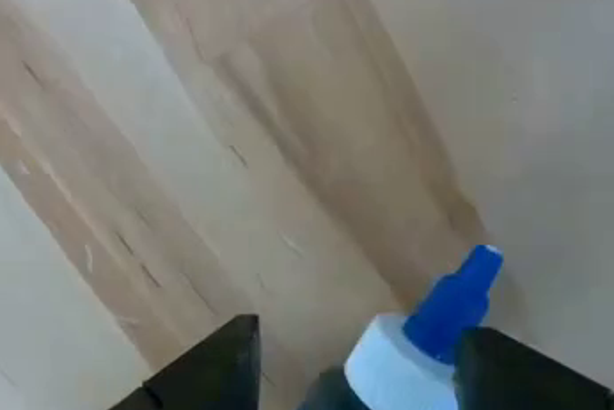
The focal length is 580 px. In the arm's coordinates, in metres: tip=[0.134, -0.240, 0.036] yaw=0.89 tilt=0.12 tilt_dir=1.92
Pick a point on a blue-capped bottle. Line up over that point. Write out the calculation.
Blue-capped bottle: pixel (385, 407)
Where the gripper would land: (343, 287)
Gap right in the image ≈ 0.006 m
Gap up in the image ≈ -0.017 m
Image right, in the arm's axes = (cos(yaw), sin(yaw)) = (cos(0.89), sin(0.89)) = (0.629, 0.777)
Image up, in the arm's axes = (-sin(yaw), cos(yaw)) = (-0.777, 0.629)
Move = gap right × image right + gap up × image up = 0.006 × (0.629, 0.777) + (-0.017) × (-0.777, 0.629) = (0.017, -0.006) m
New position = tip + move = (0.134, -0.240) + (0.017, -0.006) = (0.151, -0.246) m
Distance to move = √(0.017² + (-0.006)²) = 0.018 m
Lined up to begin with (within 0.02 m)? 0.018 < 0.02, so yes
